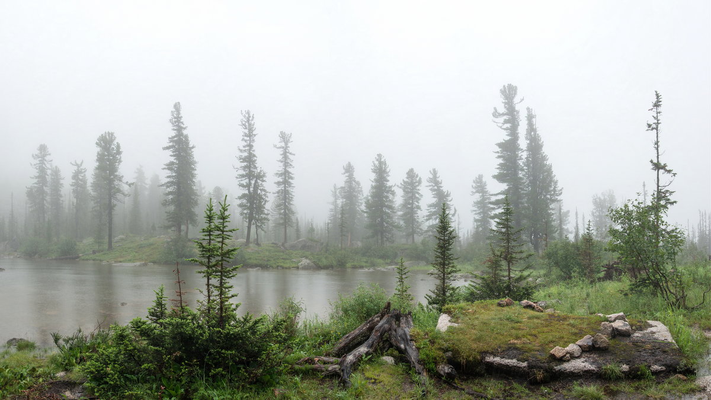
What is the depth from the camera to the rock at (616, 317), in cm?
604.3
